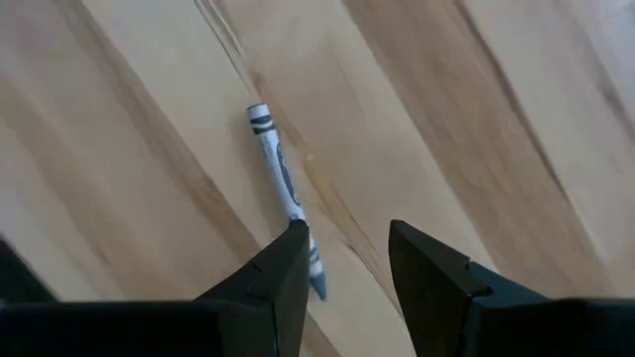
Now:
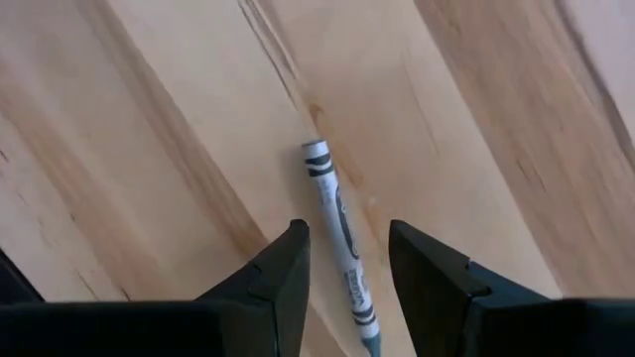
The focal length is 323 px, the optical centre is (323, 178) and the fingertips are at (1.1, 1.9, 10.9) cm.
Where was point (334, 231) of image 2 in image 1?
[277, 181]
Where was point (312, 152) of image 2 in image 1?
[255, 113]
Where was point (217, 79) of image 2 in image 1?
[174, 57]
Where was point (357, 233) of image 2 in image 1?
[298, 185]
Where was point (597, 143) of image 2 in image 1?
[493, 103]
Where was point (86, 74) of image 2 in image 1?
[63, 60]
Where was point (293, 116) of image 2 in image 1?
[239, 85]
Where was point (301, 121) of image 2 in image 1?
[246, 89]
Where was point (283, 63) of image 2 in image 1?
[230, 43]
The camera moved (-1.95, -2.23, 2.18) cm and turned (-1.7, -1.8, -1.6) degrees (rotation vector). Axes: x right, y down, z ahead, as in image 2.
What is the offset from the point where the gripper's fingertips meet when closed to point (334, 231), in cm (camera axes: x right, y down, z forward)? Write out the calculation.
Same point in image 1: (277, 181)
Lens distortion: small
Corrected for the turn = (277, 181) rotated by (1.7, 1.8, 1.6) degrees = (287, 170)
Parallax in y = 170 - 231 = -61 px
Pixels from centre = 170 - 178 = -8 px
Depth = (focal length * move down - pixels from centre * move ahead) / parallax = (323 * (-2.23) - (-8) * 2.18) / (-61) = (-720.29 - (-17.44)) / (-61) = -702.85 / (-61) = 11.5 cm
Right of the camera = (x - centre x) * depth / focal length = (334 - 323) * 11.5 / 323 = 0.4 cm
Down from the camera = (y - centre y) * depth / focal length = (231 - 178) * 11.5 / 323 = 1.9 cm
From the fingertips = (right, down, depth) - fingertips = (0.4, 1.9, 11.5) - (1.1, 1.9, 10.9) = (-0.7, 0.0, 0.6) cm
Between the fingers? maybe
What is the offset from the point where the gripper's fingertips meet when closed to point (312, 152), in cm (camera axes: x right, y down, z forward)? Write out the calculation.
Same point in image 1: (255, 113)
Lens distortion: small
Corrected for the turn = (255, 113) rotated by (1.7, 1.8, 1.6) degrees = (267, 102)
Parallax in y = 102 - 152 = -50 px
Pixels from centre = 102 - 178 = -76 px
Depth = (focal length * move down - pixels from centre * move ahead) / parallax = (323 * (-2.23) - (-76) * 2.18) / (-50) = (-720.29 - (-165.68)) / (-50) = -554.61 / (-50) = 11.1 cm
Right of the camera = (x - centre x) * depth / focal length = (312 - 323) * 11.1 / 323 = -0.4 cm
Down from the camera = (y - centre y) * depth / focal length = (152 - 178) * 11.1 / 323 = -0.9 cm
From the fingertips = (right, down, depth) - fingertips = (-0.4, -0.9, 11.1) - (1.1, 1.9, 10.9) = (-1.5, -2.8, 0.2) cm
Between the fingers? no
